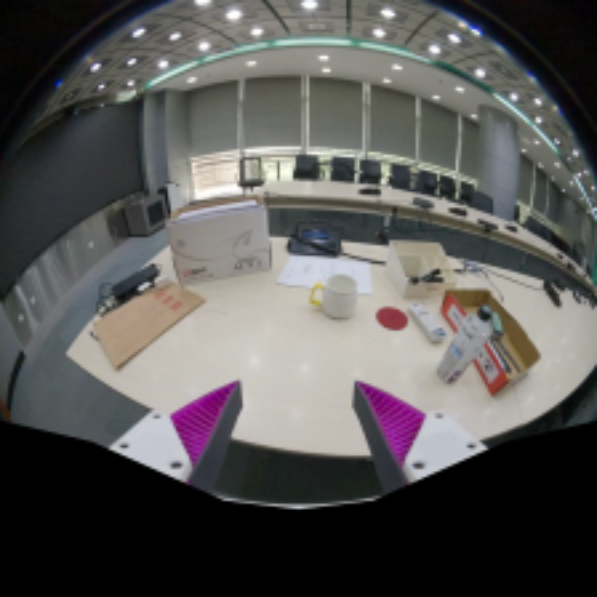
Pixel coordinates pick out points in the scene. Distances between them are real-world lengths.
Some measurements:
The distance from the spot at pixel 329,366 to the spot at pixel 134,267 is 2.979 m.
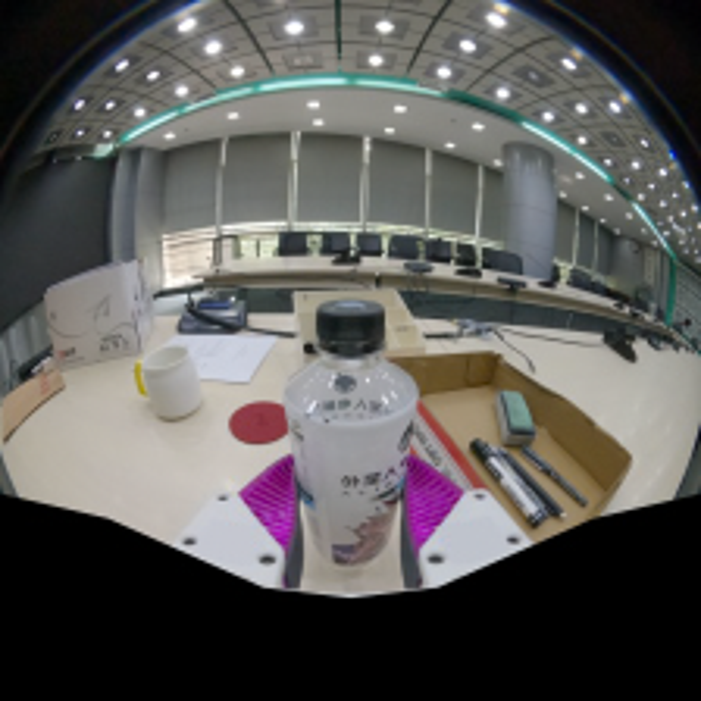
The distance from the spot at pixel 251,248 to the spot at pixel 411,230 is 3.116 m.
